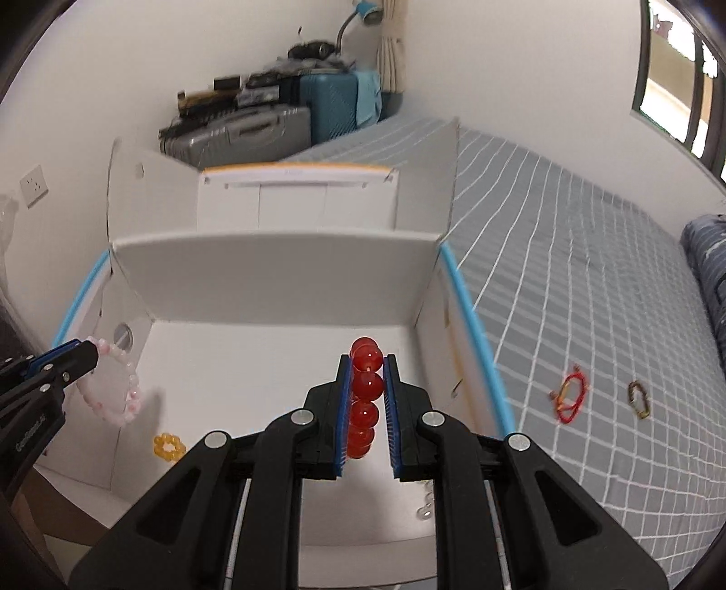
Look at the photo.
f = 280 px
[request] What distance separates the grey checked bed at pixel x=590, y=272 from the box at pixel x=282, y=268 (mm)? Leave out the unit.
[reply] 596
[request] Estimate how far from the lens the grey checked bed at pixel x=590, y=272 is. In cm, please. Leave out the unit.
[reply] 46.5
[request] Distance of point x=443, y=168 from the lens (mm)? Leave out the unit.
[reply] 239
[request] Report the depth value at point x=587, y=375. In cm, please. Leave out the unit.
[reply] 27.9
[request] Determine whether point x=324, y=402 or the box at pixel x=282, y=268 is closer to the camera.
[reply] point x=324, y=402
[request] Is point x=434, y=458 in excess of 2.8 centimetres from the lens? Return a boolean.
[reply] True
